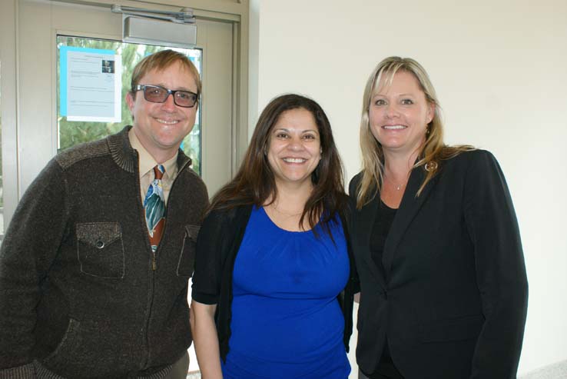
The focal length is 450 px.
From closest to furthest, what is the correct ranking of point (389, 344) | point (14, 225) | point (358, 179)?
point (14, 225) < point (389, 344) < point (358, 179)

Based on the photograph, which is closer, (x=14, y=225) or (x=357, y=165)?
(x=14, y=225)

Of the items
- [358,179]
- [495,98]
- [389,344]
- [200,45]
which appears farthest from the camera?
[495,98]

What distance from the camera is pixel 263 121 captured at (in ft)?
5.56

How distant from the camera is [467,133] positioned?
302cm

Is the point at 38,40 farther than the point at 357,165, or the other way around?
the point at 357,165

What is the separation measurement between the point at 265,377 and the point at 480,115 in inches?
92.8

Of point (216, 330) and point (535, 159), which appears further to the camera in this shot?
point (535, 159)

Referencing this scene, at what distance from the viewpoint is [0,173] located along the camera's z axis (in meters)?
2.12

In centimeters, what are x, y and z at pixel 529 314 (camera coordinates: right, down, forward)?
(183, 92, 334)

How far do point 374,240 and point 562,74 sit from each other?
2.62 meters

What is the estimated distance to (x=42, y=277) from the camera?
138 centimetres

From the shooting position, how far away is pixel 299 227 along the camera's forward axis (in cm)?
164

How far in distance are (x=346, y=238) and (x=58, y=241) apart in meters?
0.97

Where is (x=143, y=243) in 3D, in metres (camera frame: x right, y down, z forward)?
(-0.45, 0.17, 1.44)

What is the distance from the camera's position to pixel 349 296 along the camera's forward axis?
173cm

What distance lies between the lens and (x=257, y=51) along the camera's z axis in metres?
2.35

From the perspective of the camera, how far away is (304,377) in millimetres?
1521

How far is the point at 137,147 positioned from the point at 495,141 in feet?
8.28

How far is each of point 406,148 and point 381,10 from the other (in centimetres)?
134

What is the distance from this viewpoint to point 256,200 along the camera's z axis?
1664 millimetres

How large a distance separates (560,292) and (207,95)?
3.01m

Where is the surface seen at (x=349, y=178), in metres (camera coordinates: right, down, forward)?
(0.40, -0.06, 2.70)
